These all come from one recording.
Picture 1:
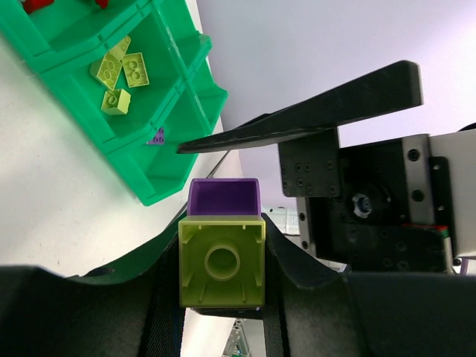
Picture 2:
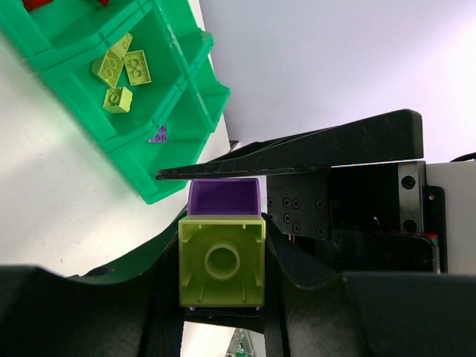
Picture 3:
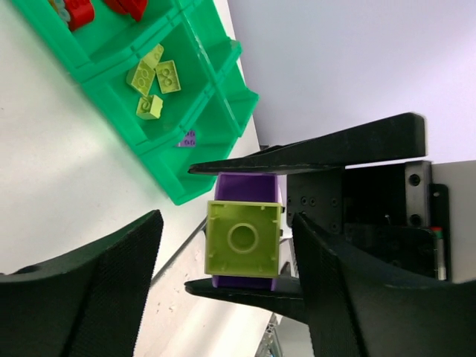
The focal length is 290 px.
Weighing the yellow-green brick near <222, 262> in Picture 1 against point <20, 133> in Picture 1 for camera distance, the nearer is the yellow-green brick near <222, 262> in Picture 1.
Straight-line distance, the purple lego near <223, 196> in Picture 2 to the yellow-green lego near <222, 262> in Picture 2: 29 mm.
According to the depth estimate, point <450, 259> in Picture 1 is 128 mm from the camera.
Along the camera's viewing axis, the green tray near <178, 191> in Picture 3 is 486 mm out.
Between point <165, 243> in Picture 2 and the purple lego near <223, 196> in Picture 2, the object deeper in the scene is the purple lego near <223, 196> in Picture 2.
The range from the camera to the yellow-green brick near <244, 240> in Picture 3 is 146 mm.
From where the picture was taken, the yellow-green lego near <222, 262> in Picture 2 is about 111 mm away.
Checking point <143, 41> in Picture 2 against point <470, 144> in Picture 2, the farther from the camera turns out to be point <470, 144> in Picture 2.
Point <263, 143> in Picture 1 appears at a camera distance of 170 mm.
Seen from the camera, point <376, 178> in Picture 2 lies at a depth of 147 mm.
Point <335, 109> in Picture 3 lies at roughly 738 mm from the camera.
